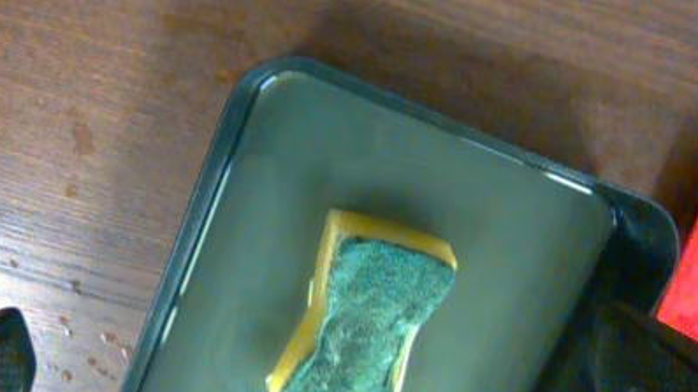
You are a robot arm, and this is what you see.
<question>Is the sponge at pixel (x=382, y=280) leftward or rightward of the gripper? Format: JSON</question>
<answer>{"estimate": "right"}</answer>
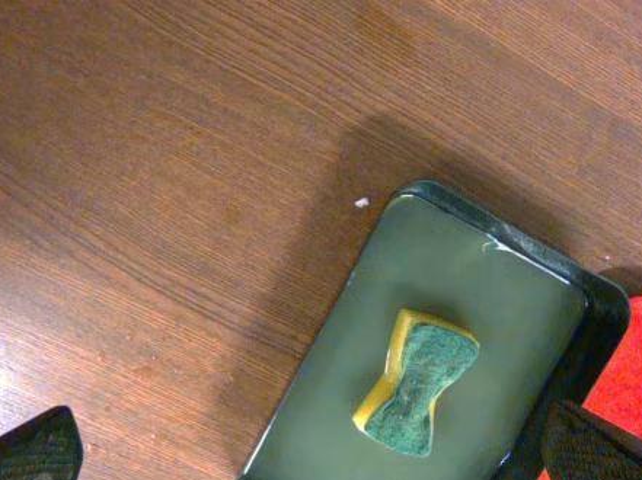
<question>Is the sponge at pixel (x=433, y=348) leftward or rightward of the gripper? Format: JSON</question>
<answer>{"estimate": "right"}</answer>
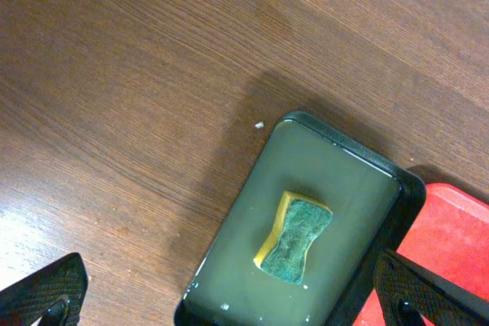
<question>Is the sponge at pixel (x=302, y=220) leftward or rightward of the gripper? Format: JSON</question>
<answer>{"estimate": "right"}</answer>
